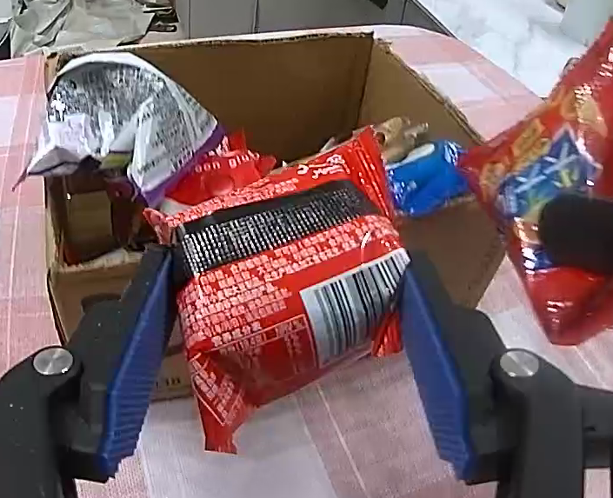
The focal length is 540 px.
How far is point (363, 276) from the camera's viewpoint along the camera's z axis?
4.17 inches

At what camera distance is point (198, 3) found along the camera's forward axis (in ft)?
5.371

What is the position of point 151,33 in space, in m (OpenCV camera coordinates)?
(-0.539, -0.728, 1.685)

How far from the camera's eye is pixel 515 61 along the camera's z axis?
104.0 centimetres

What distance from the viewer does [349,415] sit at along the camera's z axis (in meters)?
0.321

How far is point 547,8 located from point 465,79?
0.998 meters

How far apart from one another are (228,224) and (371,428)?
24.5 centimetres

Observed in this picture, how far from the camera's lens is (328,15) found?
5.882 ft

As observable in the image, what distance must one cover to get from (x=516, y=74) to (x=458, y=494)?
925mm

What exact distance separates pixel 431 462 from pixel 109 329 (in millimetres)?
270

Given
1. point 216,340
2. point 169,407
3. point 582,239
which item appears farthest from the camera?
point 169,407

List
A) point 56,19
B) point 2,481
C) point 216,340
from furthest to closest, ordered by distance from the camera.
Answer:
1. point 56,19
2. point 216,340
3. point 2,481

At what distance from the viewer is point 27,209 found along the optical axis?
1.388 feet

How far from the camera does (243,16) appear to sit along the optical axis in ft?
5.608

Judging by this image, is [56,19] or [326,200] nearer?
[326,200]

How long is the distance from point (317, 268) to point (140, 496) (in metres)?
0.238

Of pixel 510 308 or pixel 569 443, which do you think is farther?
pixel 510 308

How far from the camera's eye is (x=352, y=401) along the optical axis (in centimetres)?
32.7

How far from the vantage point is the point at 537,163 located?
14.2cm

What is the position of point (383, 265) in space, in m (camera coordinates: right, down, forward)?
(0.015, 0.004, 0.107)

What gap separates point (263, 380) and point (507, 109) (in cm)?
58.3

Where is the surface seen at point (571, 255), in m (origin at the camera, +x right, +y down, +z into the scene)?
(0.072, 0.005, 0.134)

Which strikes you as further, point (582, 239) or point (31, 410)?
point (582, 239)
